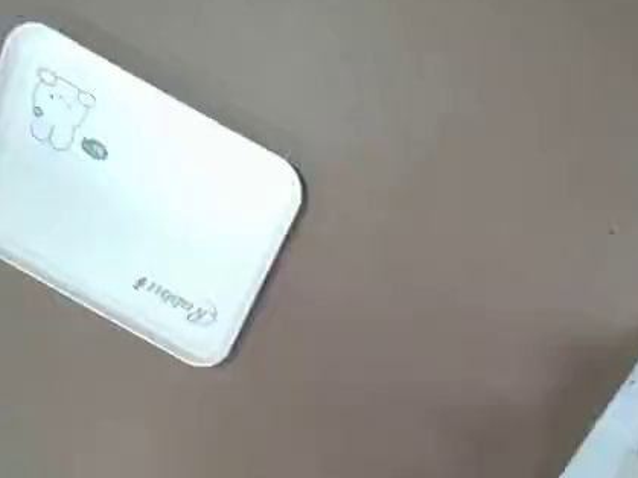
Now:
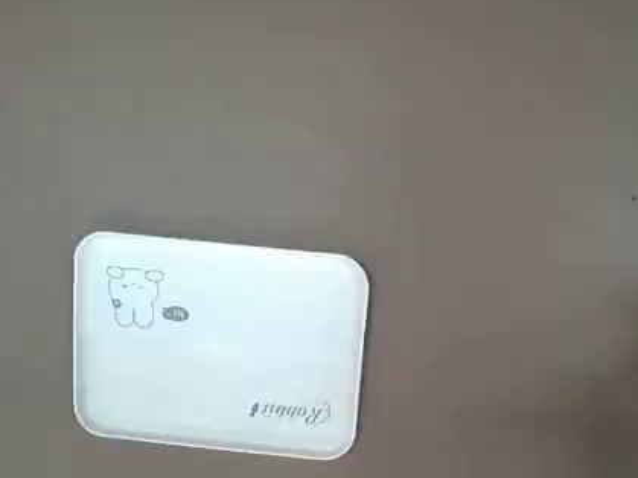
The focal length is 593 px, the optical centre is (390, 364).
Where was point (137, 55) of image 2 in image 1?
out of view
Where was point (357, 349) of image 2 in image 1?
[264, 265]
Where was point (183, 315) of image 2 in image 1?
[101, 154]
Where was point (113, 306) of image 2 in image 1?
[32, 113]
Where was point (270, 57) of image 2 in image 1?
out of view
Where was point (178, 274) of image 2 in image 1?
[111, 108]
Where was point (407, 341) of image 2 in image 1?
[318, 280]
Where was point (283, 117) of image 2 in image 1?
out of view
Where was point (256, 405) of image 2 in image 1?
[143, 279]
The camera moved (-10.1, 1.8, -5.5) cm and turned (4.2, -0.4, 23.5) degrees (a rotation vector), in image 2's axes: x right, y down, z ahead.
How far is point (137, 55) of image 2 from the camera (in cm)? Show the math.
Match in image 1: out of view, so can't triangulate
Estimated depth ≈ 57.7 cm
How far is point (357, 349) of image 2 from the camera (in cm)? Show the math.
Match in image 1: (264, 265)
Lens distortion: small
With the camera's turn undone = (264, 265) rotated by (-4.2, 0.4, -23.5) degrees = (249, 365)
Disparity in x = 249 - 357 = -108 px
Pixels from centre = 249 - 390 = -141 px
Depth = (focal length * move right - pixels from centre * move ahead) / disparity = (593 * (-10.1) - (-141) * (-5.5)) / (-108) = (-5989.3 - 775.5) / (-108) = -6764.8 / (-108) = 62.6 cm
